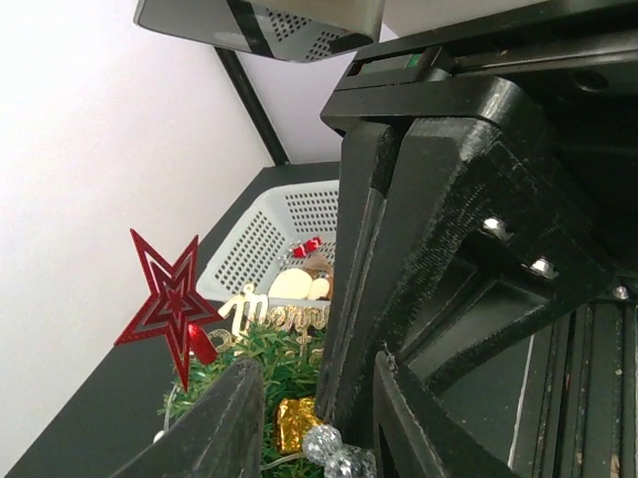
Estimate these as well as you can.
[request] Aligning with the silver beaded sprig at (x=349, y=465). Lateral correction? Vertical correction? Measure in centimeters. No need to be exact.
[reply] 1 cm right and 2 cm down
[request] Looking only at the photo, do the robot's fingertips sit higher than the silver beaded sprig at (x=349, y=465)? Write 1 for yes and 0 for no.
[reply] 1
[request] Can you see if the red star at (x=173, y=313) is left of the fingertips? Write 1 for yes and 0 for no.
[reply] 1
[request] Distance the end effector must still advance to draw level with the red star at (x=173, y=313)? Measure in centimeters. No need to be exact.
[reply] roughly 12 cm
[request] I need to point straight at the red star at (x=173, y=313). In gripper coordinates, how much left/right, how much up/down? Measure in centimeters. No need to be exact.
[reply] 8 cm left and 7 cm down
